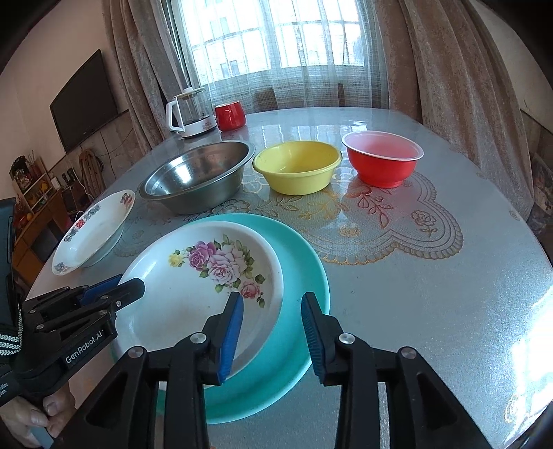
With the surface at x=138, y=298 set to zero depth, the surface at x=111, y=215 sits at 15 centimeters.
The camera sees the surface at x=336, y=91 at a depth of 84 centimeters.
Of the surface at x=273, y=130 and the surface at x=376, y=281, the one in front from the camera's view is the surface at x=376, y=281.
Comparing the surface at x=253, y=361 with the surface at x=298, y=239, the object at greater depth is the surface at x=298, y=239.
The Euclidean distance from the surface at x=336, y=91 to the surface at x=376, y=281 measures 107 centimeters.
The segment joining the surface at x=298, y=239 and the surface at x=273, y=130 has a length of 44 centimeters.
